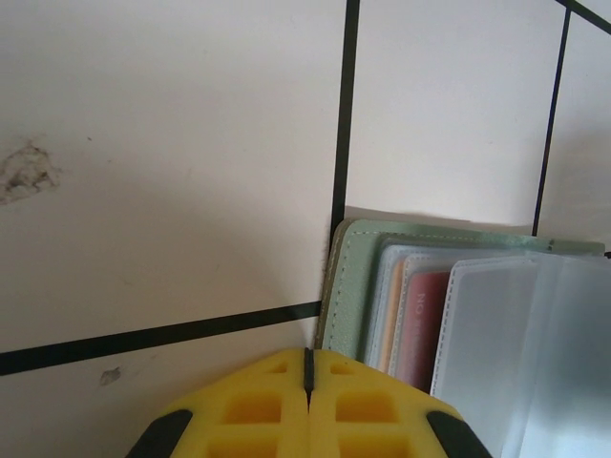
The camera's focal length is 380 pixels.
More than 4.9 centimeters between the camera and the point at (326, 94)?
Yes
Give me the direct distance from the point at (326, 94) to the point at (131, 421). Give it in cm.
8.0 centimeters
Depth ordering question: the point at (591, 184) in front of the point at (369, 339) relative to the camera?
No
What depth would a depth sensor at the camera report for the point at (417, 346) in cm?
10.5 centimeters
Need depth of the point at (537, 135) from the camera. Give it in cm.
13.8 centimeters
Estimate the camera's range to the point at (505, 97). Give it in cm.
12.4 centimeters
distance from the point at (537, 135) to the point at (417, 346) in cm?
9.3 centimeters
depth of the point at (131, 421)
Give it in cm.
7.4 centimeters
